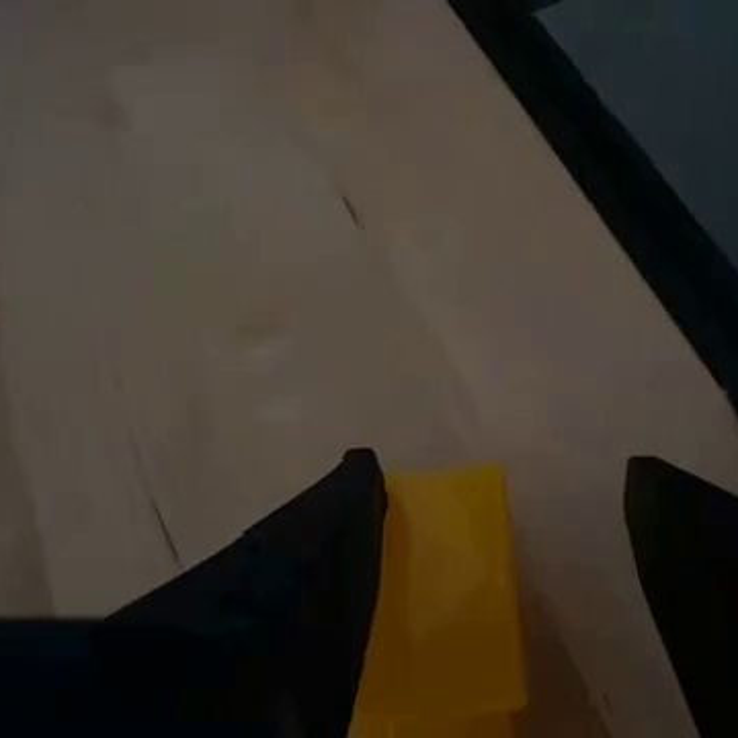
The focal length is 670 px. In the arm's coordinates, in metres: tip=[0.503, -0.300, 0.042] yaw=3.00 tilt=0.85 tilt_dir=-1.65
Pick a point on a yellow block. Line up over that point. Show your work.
Yellow block: pixel (447, 595)
Where the gripper would land: (514, 537)
Offset right in the picture ≈ -0.012 m
Offset up in the picture ≈ -0.015 m
Picture right, in the arm's axes = (cos(yaw), sin(yaw)) = (cos(3.00), sin(3.00)) = (-0.990, 0.141)
Picture up, in the arm's axes = (-sin(yaw), cos(yaw)) = (-0.141, -0.990)
Move = offset right × picture right + offset up × picture up = -0.012 × (-0.990, 0.141) + (-0.015) × (-0.141, -0.990) = (0.014, 0.013) m
Goal = tip + move = (0.503, -0.300) + (0.014, 0.013) = (0.517, -0.287) m
Distance to move = √(0.014² + 0.013²) = 0.019 m
Lined up before the move (within 0.02 m)? 0.019 < 0.02, so yes
